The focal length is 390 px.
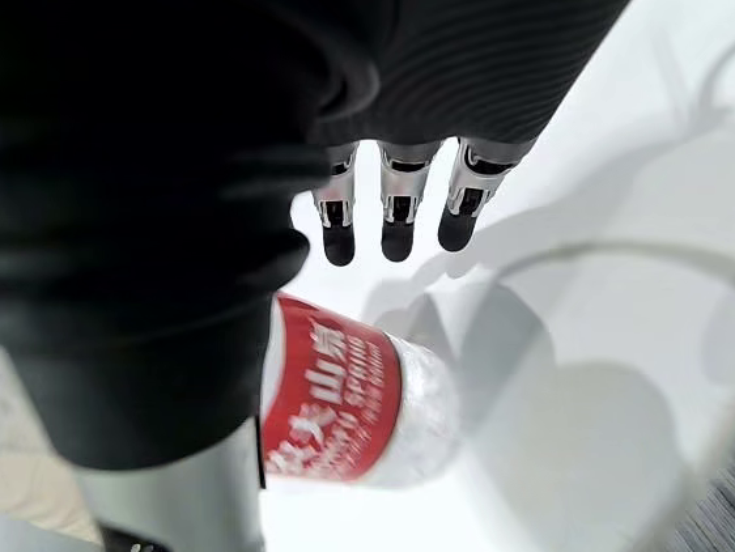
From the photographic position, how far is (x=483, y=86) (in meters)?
0.065

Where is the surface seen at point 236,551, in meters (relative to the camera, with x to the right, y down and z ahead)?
(-0.026, 0.055, 0.077)

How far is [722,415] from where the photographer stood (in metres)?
0.142

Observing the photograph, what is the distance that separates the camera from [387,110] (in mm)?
69

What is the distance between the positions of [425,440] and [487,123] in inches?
5.17

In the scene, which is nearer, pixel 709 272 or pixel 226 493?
pixel 226 493

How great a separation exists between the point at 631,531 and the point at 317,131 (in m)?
0.168

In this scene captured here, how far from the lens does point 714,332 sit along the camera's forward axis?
0.148 meters

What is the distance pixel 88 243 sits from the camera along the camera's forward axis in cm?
4.4

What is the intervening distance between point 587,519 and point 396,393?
8.3 centimetres

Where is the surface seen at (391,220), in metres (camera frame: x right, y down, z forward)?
(0.009, -0.021, 0.145)

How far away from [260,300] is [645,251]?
0.552 ft

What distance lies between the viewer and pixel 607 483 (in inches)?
5.61

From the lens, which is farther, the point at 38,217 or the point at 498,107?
the point at 498,107

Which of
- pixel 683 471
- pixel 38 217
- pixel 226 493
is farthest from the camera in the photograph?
pixel 683 471

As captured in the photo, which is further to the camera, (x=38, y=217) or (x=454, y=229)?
(x=454, y=229)

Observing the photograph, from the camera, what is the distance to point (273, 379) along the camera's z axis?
0.415 ft

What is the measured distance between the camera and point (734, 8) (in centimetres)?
16.9

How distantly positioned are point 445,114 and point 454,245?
0.081 m

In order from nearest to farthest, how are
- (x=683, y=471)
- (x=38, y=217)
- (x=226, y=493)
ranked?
(x=38, y=217) → (x=226, y=493) → (x=683, y=471)

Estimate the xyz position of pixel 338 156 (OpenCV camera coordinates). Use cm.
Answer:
(-0.7, -2.9, 9.5)

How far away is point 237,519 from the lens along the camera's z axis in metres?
0.075

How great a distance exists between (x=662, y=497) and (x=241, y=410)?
0.154 m
